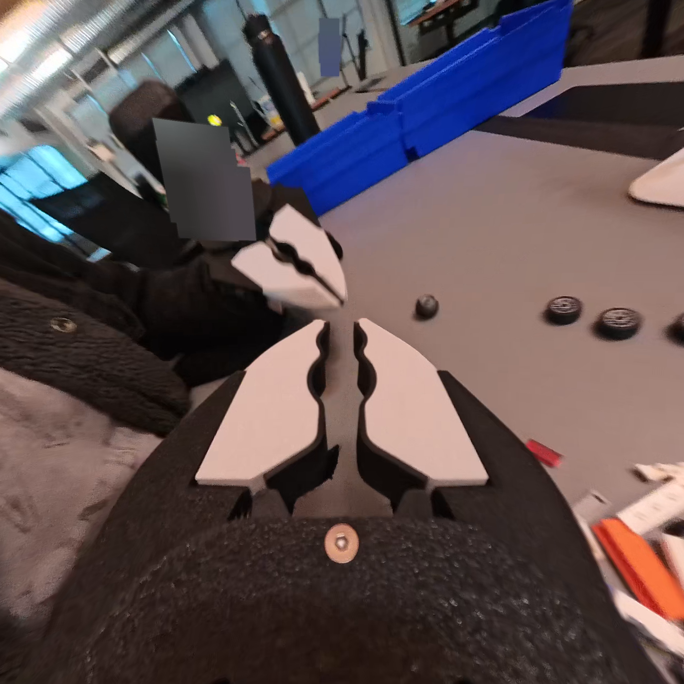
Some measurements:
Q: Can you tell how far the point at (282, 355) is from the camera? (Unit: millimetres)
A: 102mm
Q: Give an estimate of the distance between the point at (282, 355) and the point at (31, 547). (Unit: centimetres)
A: 22.1cm
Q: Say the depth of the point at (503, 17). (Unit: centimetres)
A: 57.3cm
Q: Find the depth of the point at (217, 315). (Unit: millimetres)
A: 347mm
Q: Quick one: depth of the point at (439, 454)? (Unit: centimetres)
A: 6.9cm
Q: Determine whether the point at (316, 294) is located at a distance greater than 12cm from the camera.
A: Yes
